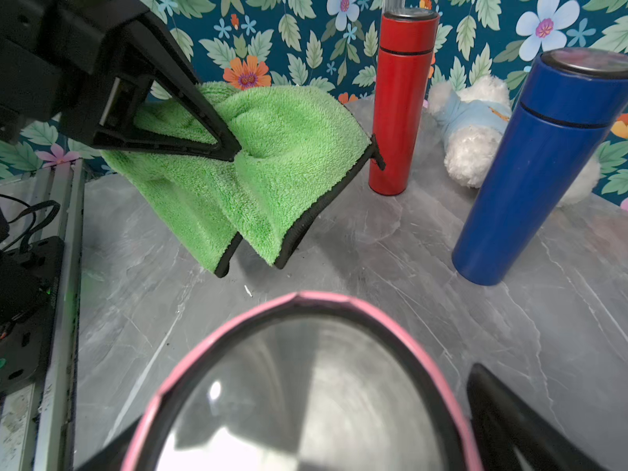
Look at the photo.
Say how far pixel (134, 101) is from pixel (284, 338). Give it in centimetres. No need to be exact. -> About 16 cm apart.
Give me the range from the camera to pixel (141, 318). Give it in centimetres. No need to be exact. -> Depth: 32 cm.
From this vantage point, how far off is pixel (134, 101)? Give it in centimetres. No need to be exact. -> 16 cm or so.
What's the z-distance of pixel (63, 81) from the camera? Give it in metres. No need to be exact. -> Pixel (63, 81) sits about 0.13 m away.
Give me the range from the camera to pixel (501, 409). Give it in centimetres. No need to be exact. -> Roughly 7 cm.
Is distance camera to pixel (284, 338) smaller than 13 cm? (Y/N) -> Y
